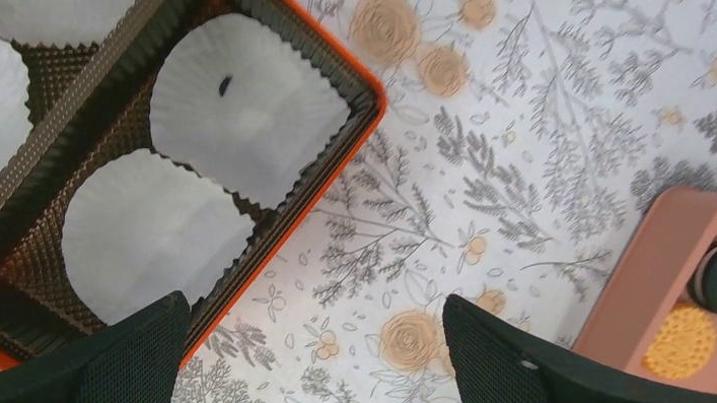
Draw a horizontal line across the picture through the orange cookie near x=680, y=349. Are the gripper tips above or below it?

The gripper tips appear above the orange cookie near x=680, y=349 in the picture.

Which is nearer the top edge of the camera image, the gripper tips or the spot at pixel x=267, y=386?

The gripper tips are nearer the top of the camera image than the spot at pixel x=267, y=386.

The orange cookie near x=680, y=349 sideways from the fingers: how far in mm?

About 217 mm right, I think.

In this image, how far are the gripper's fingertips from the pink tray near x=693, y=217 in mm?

I'd put it at 241 mm.

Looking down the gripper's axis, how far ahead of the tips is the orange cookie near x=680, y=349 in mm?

The orange cookie near x=680, y=349 is 38 mm ahead.

